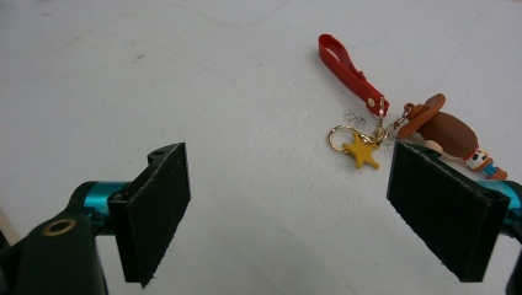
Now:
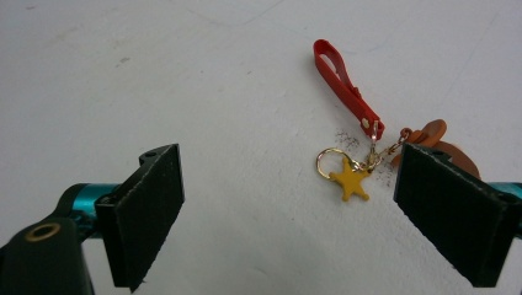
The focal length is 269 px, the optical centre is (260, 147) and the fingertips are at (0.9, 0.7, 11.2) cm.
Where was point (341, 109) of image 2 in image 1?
[347, 93]
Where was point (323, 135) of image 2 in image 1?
[332, 116]
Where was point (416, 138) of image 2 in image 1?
[418, 110]
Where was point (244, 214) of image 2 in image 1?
[265, 184]
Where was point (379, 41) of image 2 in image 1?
[377, 36]
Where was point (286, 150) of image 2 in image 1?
[299, 129]
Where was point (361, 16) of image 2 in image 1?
[359, 16]
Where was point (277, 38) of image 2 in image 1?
[283, 36]
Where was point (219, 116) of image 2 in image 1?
[234, 102]
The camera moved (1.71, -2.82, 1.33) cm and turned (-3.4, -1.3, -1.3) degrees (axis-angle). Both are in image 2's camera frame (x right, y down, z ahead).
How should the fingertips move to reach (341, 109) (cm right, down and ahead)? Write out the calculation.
Same point in image 1: (347, 93)
Lens distortion: small
Corrected for the turn = (347, 93) rotated by (3.4, 1.3, 1.3) degrees = (356, 78)
Parallax in y = 78 - 109 = -31 px
Pixels from centre = 78 - 147 = -69 px
Depth = (focal length × move down - pixels from centre × move ahead) / parallax = (269 × (-2.82) - (-69) × 1.33) / (-31) = (-758.58 - (-91.77)) / (-31) = -666.81 / (-31) = 21.5 cm
Right of the camera = (x - centre x) × depth / focal length = (341 - 260) × 21.5 / 269 = 6.5 cm
Down from the camera = (y - centre y) × depth / focal length = (109 - 147) × 21.5 / 269 = -3.0 cm
From the fingertips = (right, down, depth) - fingertips = (6.5, -3.0, 21.5) - (0.9, 0.7, 11.2) = (5.6, -3.7, 10.3) cm
Between the fingers? no
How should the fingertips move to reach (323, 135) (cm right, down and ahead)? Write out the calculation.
Same point in image 1: (332, 116)
Lens distortion: small
Corrected for the turn = (332, 116) rotated by (3.4, 1.3, 1.3) degrees = (340, 101)
Parallax in y = 101 - 135 = -34 px
Pixels from centre = 101 - 147 = -46 px
Depth = (focal length × move down - pixels from centre × move ahead) / parallax = (269 × (-2.82) - (-46) × 1.33) / (-34) = (-758.58 - (-61.18)) / (-34) = -697.4 / (-34) = 20.5 cm
Right of the camera = (x - centre x) × depth / focal length = (323 - 260) × 20.5 / 269 = 4.8 cm
Down from the camera = (y - centre y) × depth / focal length = (135 - 147) × 20.5 / 269 = -0.9 cm
From the fingertips = (right, down, depth) - fingertips = (4.8, -0.9, 20.5) - (0.9, 0.7, 11.2) = (3.9, -1.6, 9.3) cm
Between the fingers? no
